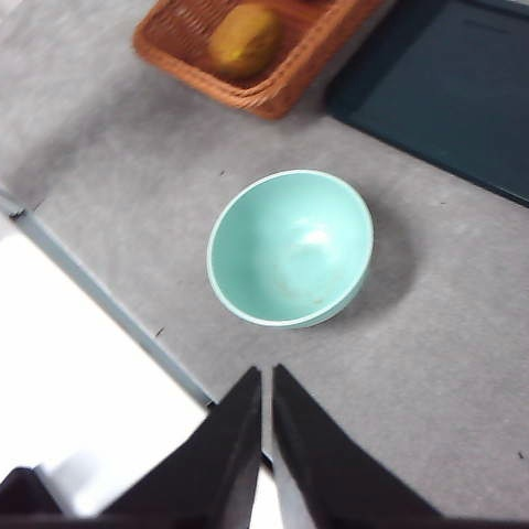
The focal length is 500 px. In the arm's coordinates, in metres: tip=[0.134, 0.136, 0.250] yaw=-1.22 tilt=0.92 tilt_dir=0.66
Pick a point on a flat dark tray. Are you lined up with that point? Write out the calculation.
Flat dark tray: at (487, 99)
Where the gripper would land if lowered vertically: (397, 472)
Error right in the image ≈ 0.104 m
Error up in the image ≈ 0.270 m
Image right, in the arm's axes = (cos(yaw), sin(yaw)) = (cos(-1.22), sin(-1.22)) = (0.344, -0.939)
Image up, in the arm's axes = (-sin(yaw), cos(yaw)) = (0.939, 0.344)
Move = error right × image right + error up × image up = 0.104 × (0.344, -0.939) + 0.270 × (0.939, 0.344) = (0.289, -0.005) m
New position = tip + move = (0.134, 0.136) + (0.289, -0.005) = (0.423, 0.131) m
Distance to move = √(0.289² + (-0.005)²) = 0.289 m
Lined up (within 0.02 m)? 0.289 ≥ 0.02, so no
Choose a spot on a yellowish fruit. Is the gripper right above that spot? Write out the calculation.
Yellowish fruit: at (243, 36)
Where the gripper would land if lowered vertically: (397, 472)
Error right in the image ≈ -0.084 m
Error up in the image ≈ 0.360 m
Image right, in the arm's axes = (cos(yaw), sin(yaw)) = (cos(-1.22), sin(-1.22)) = (0.344, -0.939)
Image up, in the arm's axes = (-sin(yaw), cos(yaw)) = (0.939, 0.344)
Move = error right × image right + error up × image up = -0.084 × (0.344, -0.939) + 0.360 × (0.939, 0.344) = (0.309, 0.203) m
New position = tip + move = (0.134, 0.136) + (0.309, 0.203) = (0.443, 0.339) m
Distance to move = √(0.309² + 0.203²) = 0.370 m
Lined up (within 0.02 m)? 0.370 ≥ 0.02, so no
